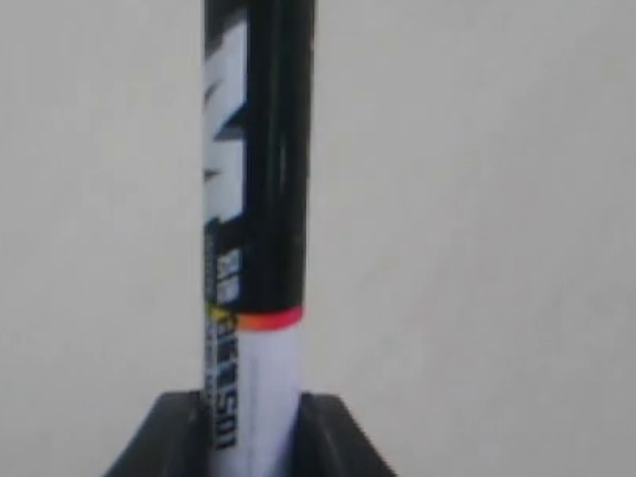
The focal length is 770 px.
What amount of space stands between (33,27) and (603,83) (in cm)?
17.1

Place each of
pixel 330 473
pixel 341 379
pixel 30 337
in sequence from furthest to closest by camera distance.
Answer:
pixel 30 337, pixel 341 379, pixel 330 473

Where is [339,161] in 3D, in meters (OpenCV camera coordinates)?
(0.006, -0.022, 0.219)

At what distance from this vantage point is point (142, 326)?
24.2cm

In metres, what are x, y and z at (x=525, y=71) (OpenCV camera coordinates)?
(0.053, -0.043, 0.204)

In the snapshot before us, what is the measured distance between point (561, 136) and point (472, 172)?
0.076 feet

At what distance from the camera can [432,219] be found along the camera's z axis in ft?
0.700

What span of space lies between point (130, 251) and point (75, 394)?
0.177ft

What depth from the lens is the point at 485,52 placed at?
20.6cm

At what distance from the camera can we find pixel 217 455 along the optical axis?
0.104m

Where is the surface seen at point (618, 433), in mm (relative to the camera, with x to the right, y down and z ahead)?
(76, 50, 205)

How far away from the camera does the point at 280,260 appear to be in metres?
0.096

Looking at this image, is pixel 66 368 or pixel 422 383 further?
pixel 66 368

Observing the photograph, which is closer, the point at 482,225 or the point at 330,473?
the point at 330,473

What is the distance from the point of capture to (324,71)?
0.219 m

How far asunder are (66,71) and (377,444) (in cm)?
15.0

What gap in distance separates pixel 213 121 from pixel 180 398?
0.042m

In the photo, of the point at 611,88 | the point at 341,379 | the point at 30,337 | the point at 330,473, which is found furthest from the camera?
the point at 30,337

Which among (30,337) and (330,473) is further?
(30,337)

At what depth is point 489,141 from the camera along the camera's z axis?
0.208m

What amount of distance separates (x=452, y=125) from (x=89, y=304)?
127 millimetres

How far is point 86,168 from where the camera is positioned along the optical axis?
243 mm

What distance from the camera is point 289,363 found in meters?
0.103
